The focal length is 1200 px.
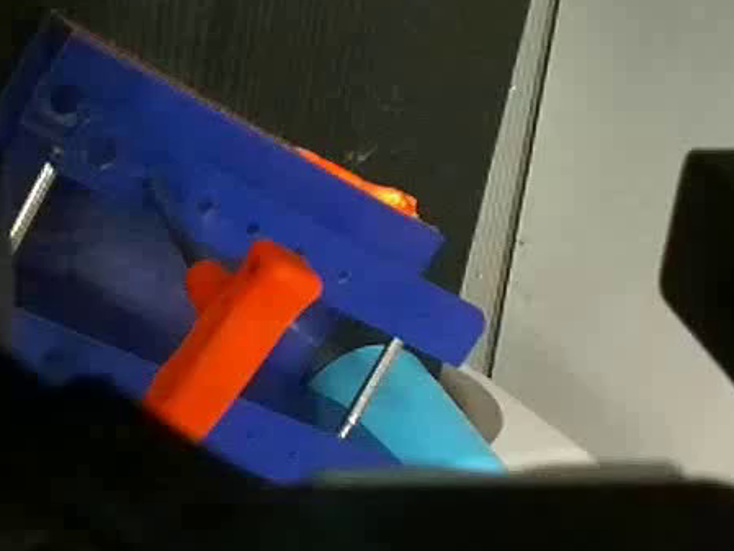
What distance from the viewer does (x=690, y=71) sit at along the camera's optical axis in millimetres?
1482

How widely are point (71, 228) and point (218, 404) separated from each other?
0.130m

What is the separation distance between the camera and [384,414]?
20.90 inches

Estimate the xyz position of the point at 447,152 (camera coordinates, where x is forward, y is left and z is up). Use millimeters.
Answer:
(551, -35, 56)

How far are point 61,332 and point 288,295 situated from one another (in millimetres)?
122

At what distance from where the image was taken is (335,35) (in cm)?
49.8

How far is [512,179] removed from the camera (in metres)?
1.728

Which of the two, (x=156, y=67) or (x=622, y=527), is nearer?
(x=622, y=527)

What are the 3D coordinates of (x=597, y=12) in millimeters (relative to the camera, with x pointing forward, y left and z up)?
(1586, -290, 339)

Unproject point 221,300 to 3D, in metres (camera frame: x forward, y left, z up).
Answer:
(0.357, 0.043, -0.007)

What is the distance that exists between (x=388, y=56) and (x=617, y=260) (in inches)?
44.95

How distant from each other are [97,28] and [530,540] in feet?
1.272

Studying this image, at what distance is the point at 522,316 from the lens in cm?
178.1

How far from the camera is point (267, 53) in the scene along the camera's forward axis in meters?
0.485

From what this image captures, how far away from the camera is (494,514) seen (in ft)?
0.305

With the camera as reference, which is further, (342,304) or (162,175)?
(342,304)

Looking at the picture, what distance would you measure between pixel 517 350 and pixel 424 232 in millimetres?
1302

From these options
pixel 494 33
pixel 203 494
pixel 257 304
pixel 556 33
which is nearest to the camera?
pixel 203 494

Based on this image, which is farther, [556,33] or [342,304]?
[556,33]

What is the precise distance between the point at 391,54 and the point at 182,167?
0.125m

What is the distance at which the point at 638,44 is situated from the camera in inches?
60.50

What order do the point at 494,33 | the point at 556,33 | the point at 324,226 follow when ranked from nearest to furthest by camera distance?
the point at 324,226 → the point at 494,33 → the point at 556,33

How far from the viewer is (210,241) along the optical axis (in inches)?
17.47
